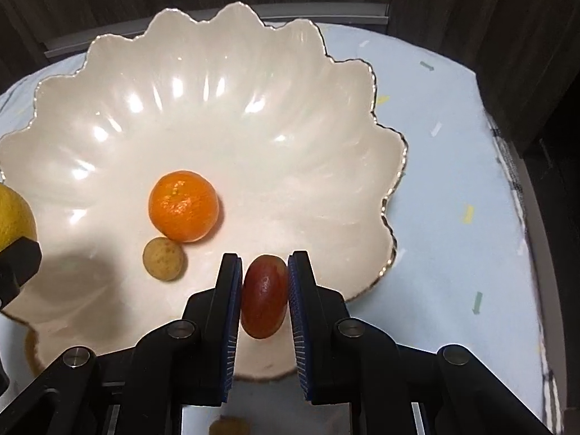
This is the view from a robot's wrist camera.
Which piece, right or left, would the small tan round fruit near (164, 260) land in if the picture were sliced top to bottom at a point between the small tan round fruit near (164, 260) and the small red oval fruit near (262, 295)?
left
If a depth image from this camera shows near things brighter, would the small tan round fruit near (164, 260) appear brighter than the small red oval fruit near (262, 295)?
no
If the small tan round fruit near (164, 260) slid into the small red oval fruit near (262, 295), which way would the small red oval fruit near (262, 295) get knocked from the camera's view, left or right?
right
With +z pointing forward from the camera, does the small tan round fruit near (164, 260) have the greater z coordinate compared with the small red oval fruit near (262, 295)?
yes
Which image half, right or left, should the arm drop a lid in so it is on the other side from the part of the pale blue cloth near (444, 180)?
left
